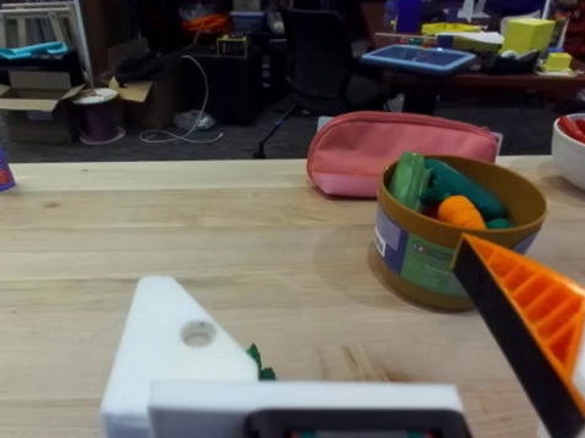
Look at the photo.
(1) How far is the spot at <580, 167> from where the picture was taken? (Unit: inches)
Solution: Around 23.0 in.
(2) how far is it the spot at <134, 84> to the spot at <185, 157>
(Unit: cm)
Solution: Around 71.7 cm.
